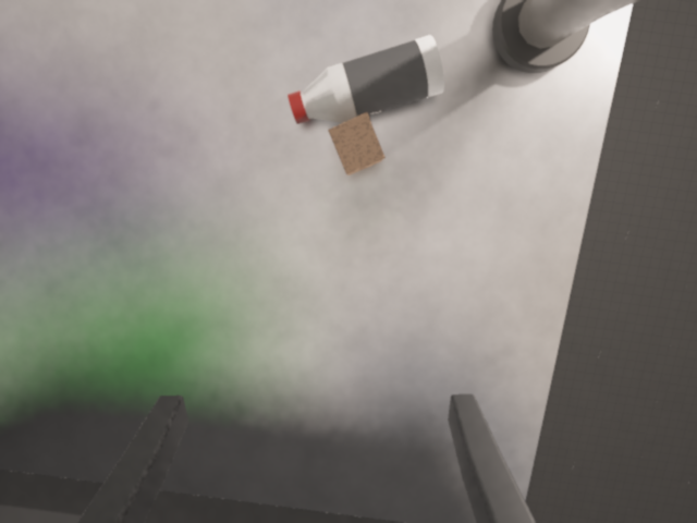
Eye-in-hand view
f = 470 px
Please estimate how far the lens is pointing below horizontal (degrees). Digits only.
80
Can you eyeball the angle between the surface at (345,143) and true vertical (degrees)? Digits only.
90
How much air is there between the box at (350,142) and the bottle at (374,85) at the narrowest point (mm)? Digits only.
5
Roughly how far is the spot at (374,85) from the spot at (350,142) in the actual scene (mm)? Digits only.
71
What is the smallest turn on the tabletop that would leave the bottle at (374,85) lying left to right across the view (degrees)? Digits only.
16
